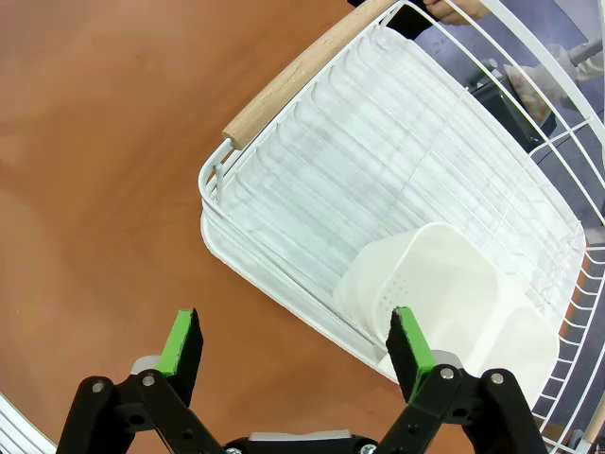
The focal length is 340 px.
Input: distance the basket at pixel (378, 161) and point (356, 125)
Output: About 1.7 inches
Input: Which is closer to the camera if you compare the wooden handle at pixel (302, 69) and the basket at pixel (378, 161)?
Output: The wooden handle
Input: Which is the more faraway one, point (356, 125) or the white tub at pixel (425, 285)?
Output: Point (356, 125)
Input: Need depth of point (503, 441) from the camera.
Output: About 2.8 inches
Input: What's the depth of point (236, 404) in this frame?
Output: About 11.2 inches
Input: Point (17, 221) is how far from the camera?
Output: About 10.2 inches
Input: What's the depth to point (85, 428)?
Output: About 2.7 inches
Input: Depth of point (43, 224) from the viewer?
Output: About 10.4 inches
